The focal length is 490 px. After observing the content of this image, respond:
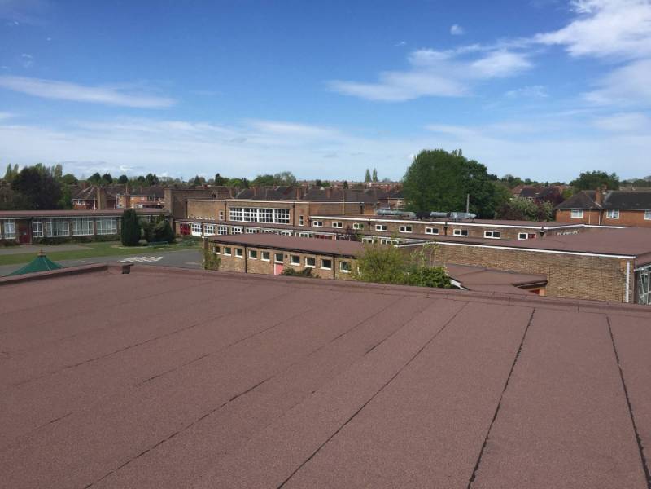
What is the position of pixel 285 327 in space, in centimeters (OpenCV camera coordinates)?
(-64, 130, 765)

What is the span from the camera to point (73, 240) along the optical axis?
203 feet

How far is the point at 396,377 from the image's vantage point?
551 cm

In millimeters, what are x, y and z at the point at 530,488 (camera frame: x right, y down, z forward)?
(1426, 1699, 3383)

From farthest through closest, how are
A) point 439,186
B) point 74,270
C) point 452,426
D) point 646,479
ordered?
point 439,186 → point 74,270 → point 452,426 → point 646,479

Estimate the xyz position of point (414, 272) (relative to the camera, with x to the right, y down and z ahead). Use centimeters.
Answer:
(366, 115, 1994)

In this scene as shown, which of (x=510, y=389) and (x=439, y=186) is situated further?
(x=439, y=186)

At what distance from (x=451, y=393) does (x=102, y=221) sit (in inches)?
2662

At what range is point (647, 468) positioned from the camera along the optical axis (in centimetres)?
366

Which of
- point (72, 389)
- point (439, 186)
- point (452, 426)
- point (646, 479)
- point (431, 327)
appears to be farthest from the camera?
point (439, 186)

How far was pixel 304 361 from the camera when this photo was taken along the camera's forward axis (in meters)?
6.04

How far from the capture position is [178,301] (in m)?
9.51

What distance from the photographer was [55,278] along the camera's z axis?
11984 millimetres

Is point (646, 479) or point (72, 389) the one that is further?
point (72, 389)

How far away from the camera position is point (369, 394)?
5039mm

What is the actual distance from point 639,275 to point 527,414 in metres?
23.0

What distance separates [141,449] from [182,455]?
0.37 metres

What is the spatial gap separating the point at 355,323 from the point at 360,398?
3085mm

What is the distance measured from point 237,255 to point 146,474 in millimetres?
32509

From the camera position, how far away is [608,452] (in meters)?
3.89

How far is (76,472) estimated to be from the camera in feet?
11.3

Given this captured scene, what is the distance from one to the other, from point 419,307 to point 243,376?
455 cm

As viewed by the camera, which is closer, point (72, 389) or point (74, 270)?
point (72, 389)
